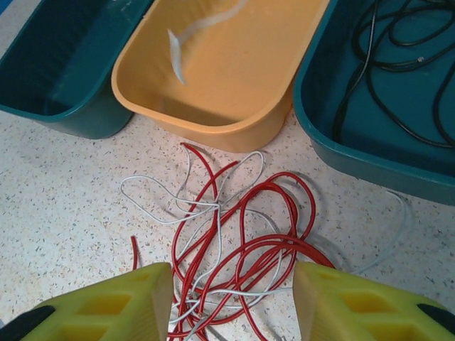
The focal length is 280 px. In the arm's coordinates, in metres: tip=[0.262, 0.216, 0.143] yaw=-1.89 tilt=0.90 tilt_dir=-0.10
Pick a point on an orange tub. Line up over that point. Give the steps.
Orange tub: pixel (231, 106)
Going straight down, the gripper lands at: (277, 287)
Offset right in the image ≈ -0.033 m
Offset up in the image ≈ 0.166 m
Image right, in the arm's axes = (cos(yaw), sin(yaw)) = (cos(-1.89), sin(-1.89)) = (-0.314, -0.949)
Image up, in the arm's axes = (-sin(yaw), cos(yaw)) = (0.949, -0.314)
Move = offset right * image right + offset up * image up = -0.033 * (-0.314, -0.949) + 0.166 * (0.949, -0.314) = (0.168, -0.021) m
New position = tip + move = (0.262, 0.216) + (0.168, -0.021) = (0.430, 0.195) m
Distance to move = sqrt(0.168^2 + (-0.021)^2) = 0.169 m
Already lined up (within 0.02 m)? 0.169 >= 0.02, so no
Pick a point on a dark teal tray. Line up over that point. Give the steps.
Dark teal tray: pixel (372, 133)
Going straight down, the gripper lands at: (277, 287)
Offset right in the image ≈ 0.086 m
Offset up in the image ≈ 0.116 m
Image right, in the arm's axes = (cos(yaw), sin(yaw)) = (cos(-1.89), sin(-1.89)) = (-0.314, -0.949)
Image up, in the arm's axes = (-sin(yaw), cos(yaw)) = (0.949, -0.314)
Move = offset right * image right + offset up * image up = 0.086 * (-0.314, -0.949) + 0.116 * (0.949, -0.314) = (0.083, -0.118) m
New position = tip + move = (0.262, 0.216) + (0.083, -0.118) = (0.345, 0.098) m
Distance to move = sqrt(0.083^2 + (-0.118)^2) = 0.144 m
Already lined up (within 0.02 m)? 0.144 >= 0.02, so no
